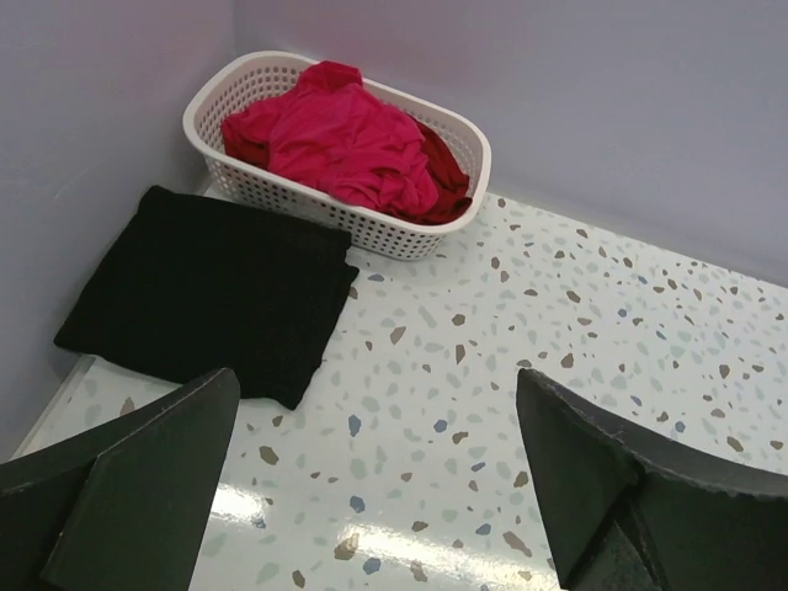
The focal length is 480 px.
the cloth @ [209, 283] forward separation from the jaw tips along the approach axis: 26.5cm
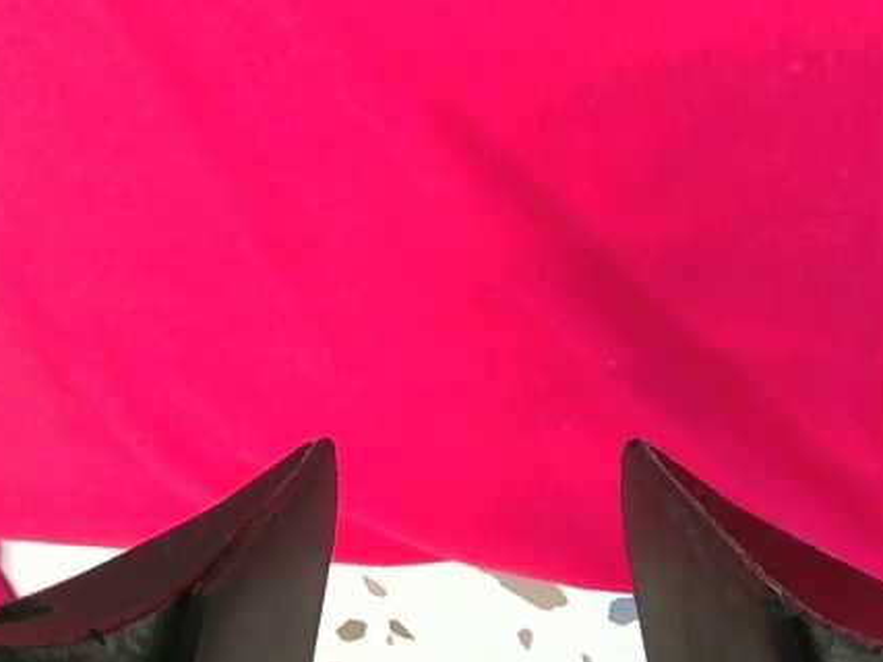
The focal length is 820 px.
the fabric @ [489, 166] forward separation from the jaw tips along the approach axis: 8.5cm
